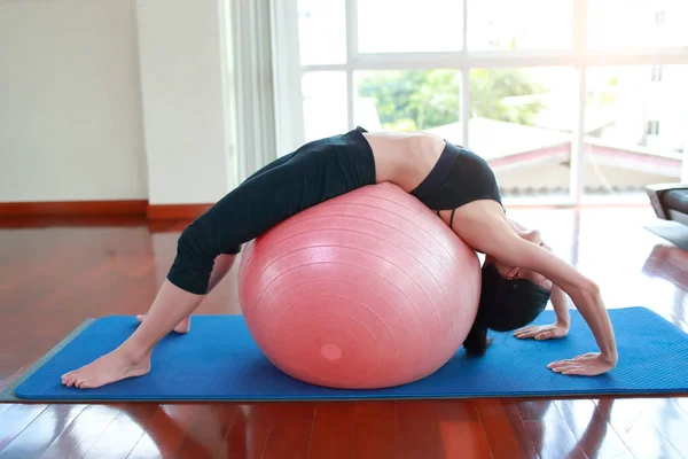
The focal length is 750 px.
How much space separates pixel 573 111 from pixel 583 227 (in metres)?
1.22

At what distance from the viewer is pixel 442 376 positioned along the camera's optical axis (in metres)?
2.36

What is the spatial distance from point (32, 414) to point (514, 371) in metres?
1.47

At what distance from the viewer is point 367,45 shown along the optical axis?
5723mm

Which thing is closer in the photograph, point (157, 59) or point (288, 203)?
point (288, 203)

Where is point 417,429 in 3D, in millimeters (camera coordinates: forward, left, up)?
(2023, -200, -541)

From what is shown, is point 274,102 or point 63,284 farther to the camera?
point 274,102

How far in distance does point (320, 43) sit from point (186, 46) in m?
1.03

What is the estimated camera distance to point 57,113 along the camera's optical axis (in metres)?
5.71

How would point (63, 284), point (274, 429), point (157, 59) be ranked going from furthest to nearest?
point (157, 59)
point (63, 284)
point (274, 429)

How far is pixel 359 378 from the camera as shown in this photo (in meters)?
2.23

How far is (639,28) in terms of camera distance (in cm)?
561

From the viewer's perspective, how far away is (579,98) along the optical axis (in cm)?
564

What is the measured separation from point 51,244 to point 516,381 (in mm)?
3360

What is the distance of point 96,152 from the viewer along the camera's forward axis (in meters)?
5.75

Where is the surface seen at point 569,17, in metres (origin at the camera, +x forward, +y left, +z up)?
(5.62, -1.69, 1.59)

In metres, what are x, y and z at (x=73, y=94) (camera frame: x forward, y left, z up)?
(5.68, 2.05, 1.02)

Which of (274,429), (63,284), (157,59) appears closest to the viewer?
(274,429)

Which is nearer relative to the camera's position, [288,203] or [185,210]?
[288,203]

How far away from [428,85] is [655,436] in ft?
13.5

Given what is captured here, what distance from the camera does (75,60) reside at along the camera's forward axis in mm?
5637

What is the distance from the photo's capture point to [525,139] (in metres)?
5.85

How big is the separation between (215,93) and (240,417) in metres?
3.62
